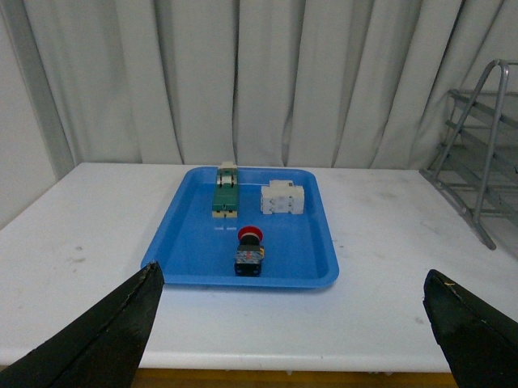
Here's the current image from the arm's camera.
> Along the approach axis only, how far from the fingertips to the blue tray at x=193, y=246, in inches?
12.9 inches
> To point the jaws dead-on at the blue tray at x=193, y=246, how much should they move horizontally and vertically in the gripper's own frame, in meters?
Left: 0.112 meters; down: 0.252 meters
